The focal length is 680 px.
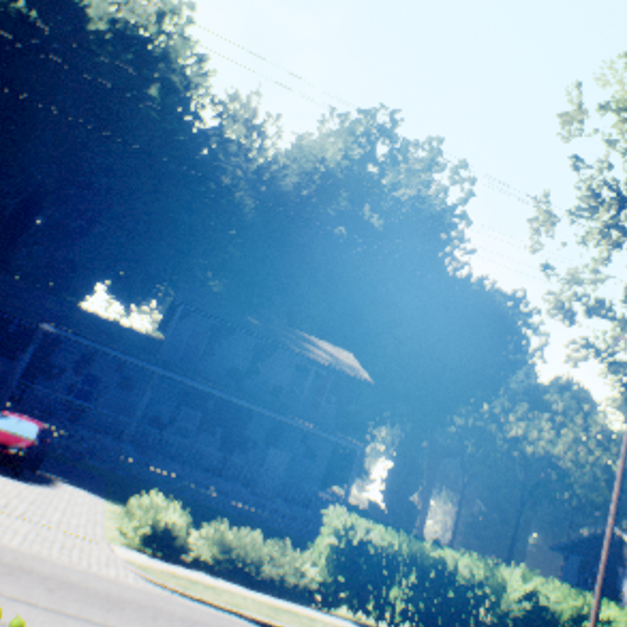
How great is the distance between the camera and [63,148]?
52.0m

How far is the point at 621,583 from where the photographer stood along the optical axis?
42.7 m

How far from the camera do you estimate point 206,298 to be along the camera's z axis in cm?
4026

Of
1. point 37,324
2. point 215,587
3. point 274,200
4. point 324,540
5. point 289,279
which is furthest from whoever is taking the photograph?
point 274,200

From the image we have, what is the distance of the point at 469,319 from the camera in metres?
56.9

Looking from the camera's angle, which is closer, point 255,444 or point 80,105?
point 255,444

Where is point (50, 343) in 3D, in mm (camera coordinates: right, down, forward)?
(-12293, 1053, 35374)

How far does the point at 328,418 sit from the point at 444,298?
24120mm

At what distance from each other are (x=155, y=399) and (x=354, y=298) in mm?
23438

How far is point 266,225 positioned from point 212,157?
17234mm

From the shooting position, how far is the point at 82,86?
4793 cm

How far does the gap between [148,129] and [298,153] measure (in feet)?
73.6

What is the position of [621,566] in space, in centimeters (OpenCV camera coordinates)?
(1930, 1532, 4314)

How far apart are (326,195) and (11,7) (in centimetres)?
2986

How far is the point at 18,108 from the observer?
43737 mm

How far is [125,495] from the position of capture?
3056 cm

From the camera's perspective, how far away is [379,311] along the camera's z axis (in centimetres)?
5975

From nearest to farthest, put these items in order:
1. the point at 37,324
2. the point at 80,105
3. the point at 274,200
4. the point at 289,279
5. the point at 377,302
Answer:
the point at 37,324
the point at 80,105
the point at 377,302
the point at 289,279
the point at 274,200

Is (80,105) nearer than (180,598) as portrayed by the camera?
No

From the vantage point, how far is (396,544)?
1877cm

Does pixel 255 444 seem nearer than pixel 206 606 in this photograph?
No

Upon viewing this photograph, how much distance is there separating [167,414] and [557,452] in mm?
50367

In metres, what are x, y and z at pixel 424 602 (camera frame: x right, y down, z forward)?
(3.01, 7.22, 18.71)
